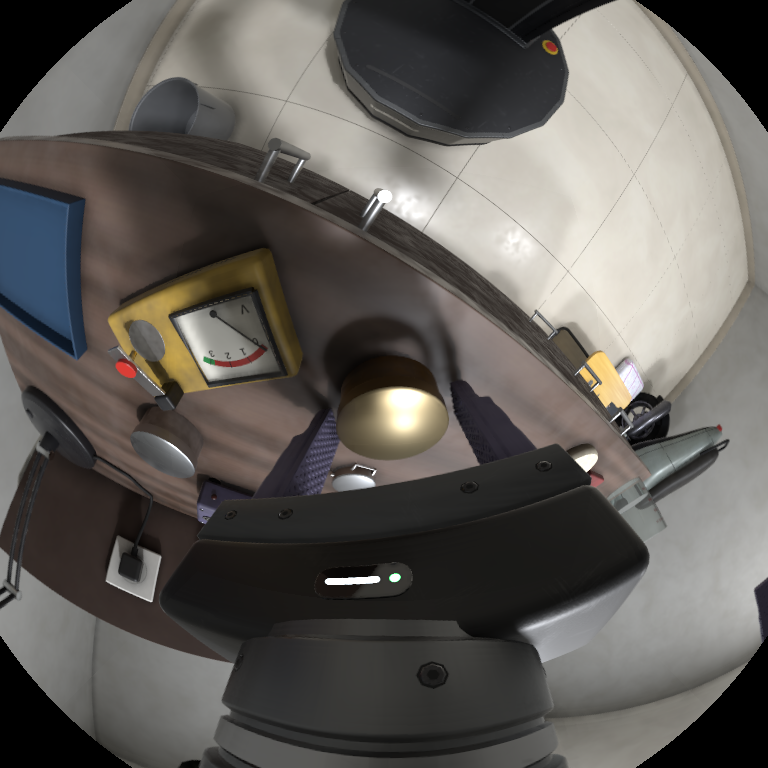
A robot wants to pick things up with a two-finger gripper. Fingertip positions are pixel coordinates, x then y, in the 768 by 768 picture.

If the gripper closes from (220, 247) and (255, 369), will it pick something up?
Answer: No

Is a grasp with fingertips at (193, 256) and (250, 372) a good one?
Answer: No

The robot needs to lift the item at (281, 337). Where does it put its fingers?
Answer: [[169, 264], [215, 395]]

